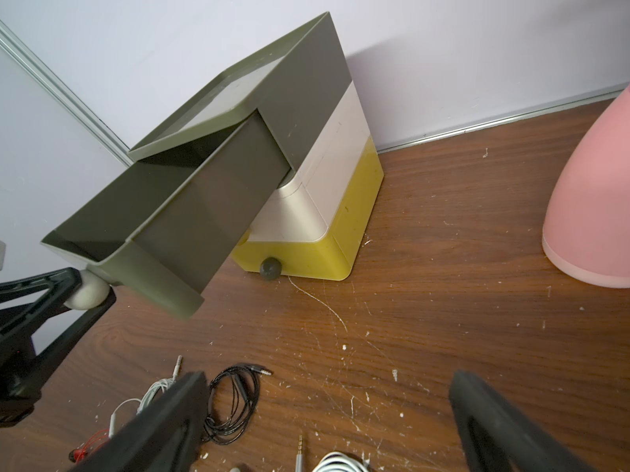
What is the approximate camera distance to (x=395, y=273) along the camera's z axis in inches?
11.93

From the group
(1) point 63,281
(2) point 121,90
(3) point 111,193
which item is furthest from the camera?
(2) point 121,90

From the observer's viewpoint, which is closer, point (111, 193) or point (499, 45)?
point (111, 193)

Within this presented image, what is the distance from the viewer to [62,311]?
0.654ft

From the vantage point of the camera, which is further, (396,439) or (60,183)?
(60,183)

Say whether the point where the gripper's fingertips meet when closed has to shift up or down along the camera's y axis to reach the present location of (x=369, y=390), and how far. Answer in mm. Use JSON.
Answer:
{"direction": "down", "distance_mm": 81}

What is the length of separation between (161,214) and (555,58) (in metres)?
0.472

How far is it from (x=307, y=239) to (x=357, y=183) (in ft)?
0.365

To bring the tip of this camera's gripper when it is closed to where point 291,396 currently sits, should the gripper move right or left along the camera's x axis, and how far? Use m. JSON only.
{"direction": "left", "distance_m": 0.026}

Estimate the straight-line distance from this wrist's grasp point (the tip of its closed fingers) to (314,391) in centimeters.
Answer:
19.5

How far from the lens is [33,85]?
61.0 centimetres

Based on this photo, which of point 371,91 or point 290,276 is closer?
point 290,276

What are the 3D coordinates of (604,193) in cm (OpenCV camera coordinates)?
(19.1, -2.6, 17.1)

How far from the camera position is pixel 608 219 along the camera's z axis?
17.6 cm

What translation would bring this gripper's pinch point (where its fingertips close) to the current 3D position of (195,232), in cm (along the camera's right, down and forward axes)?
(-7.9, -5.3, 7.8)

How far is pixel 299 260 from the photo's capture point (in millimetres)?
327

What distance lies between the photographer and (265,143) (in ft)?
0.718

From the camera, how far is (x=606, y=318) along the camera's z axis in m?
0.195

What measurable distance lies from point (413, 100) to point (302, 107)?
9.79 inches

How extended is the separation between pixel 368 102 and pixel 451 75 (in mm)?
123

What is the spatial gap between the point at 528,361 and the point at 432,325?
0.240 feet

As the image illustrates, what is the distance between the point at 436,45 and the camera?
356 millimetres

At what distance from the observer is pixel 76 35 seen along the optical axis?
0.514 metres

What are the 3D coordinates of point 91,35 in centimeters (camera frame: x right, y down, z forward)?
(-41.8, -35.0, 50.4)

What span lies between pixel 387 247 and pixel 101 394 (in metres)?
0.495

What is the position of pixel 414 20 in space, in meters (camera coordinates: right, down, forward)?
(0.130, -0.262, 0.344)

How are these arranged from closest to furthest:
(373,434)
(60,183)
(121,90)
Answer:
(373,434), (121,90), (60,183)
